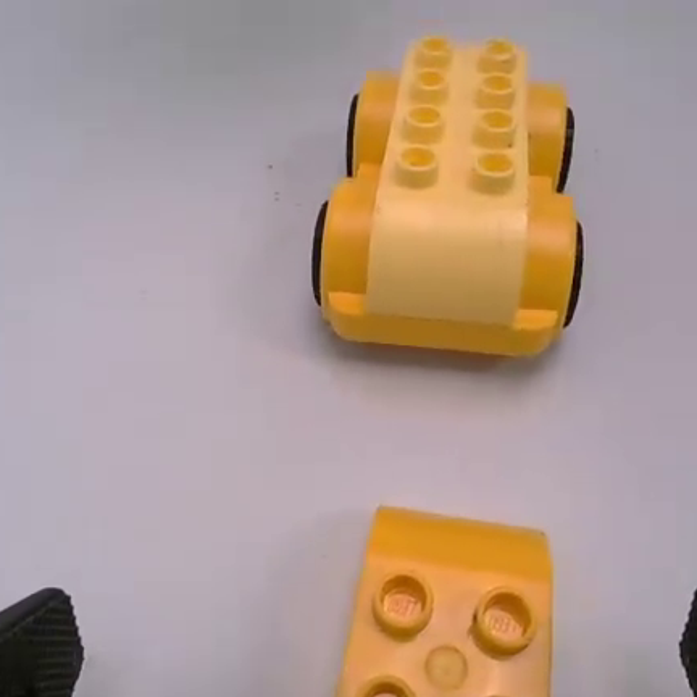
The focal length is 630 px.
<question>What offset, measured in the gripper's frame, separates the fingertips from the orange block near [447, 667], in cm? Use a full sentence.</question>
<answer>In the end effector's own frame, reaching the orange block near [447, 667] takes a move of 1.0 cm right, 0.6 cm down and 0.3 cm back.</answer>
